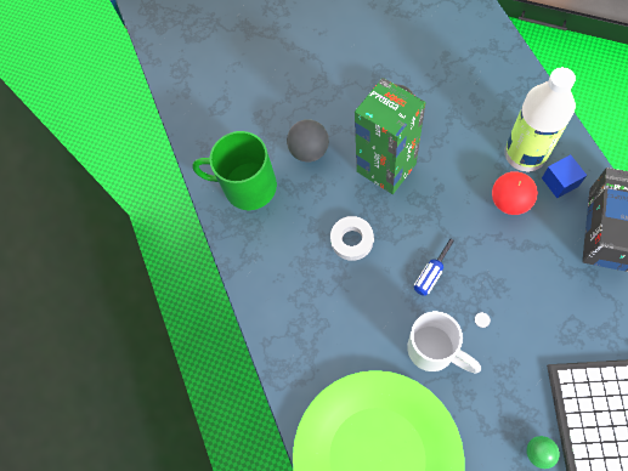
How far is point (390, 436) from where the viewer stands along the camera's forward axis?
2.784 ft

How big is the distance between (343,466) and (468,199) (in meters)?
0.432

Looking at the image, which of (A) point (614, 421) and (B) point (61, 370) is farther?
(B) point (61, 370)

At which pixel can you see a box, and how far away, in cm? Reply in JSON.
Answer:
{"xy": [388, 135], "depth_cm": 81.8}

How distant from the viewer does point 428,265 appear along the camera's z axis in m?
0.913

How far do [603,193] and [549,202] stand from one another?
0.089 meters

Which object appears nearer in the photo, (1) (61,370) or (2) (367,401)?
(2) (367,401)

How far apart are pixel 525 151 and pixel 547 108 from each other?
104 millimetres

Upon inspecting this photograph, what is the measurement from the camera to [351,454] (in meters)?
0.844

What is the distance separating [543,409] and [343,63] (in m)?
0.630

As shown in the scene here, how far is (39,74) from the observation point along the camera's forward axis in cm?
213.7

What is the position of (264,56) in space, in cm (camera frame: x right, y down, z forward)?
(-8.7, -31.3, 108.7)

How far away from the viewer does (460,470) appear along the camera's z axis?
2.653 ft

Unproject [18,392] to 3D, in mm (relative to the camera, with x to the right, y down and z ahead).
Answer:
(-376, 200, 802)

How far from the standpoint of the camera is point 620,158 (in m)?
1.855

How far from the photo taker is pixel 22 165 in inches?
45.69

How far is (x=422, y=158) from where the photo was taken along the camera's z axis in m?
0.994

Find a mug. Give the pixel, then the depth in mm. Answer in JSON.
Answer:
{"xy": [439, 344], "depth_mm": 886}
